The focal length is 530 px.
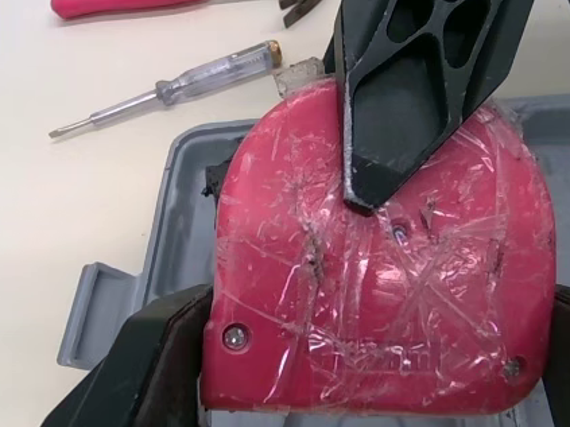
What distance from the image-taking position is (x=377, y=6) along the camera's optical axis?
8.0 centimetres

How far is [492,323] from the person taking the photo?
0.083 metres

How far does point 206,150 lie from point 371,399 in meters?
0.190

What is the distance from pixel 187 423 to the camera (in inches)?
3.18

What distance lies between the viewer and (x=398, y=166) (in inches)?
3.31

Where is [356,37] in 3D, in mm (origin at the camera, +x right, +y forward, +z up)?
(11, 80, 26)

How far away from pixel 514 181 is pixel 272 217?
0.041 m

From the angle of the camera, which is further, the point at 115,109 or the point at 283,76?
the point at 115,109

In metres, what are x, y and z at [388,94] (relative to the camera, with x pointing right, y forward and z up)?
(0.016, 0.083, 0.018)

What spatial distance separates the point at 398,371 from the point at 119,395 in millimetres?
42

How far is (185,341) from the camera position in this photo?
0.082 meters

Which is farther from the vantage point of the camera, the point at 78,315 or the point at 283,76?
the point at 78,315

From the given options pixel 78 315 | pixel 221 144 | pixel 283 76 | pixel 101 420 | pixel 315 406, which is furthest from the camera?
pixel 221 144

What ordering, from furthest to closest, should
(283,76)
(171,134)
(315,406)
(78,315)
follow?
(171,134), (78,315), (283,76), (315,406)

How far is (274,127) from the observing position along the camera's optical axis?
9.1cm

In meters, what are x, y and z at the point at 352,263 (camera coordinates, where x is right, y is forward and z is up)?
(0.011, 0.085, -0.008)

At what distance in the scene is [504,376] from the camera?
0.267 feet

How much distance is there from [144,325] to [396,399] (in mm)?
41

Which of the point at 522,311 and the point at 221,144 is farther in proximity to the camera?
the point at 221,144

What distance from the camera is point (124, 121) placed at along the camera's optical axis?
30.6 cm

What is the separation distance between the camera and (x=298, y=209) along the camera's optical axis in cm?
8.6

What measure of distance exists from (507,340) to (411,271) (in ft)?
0.063
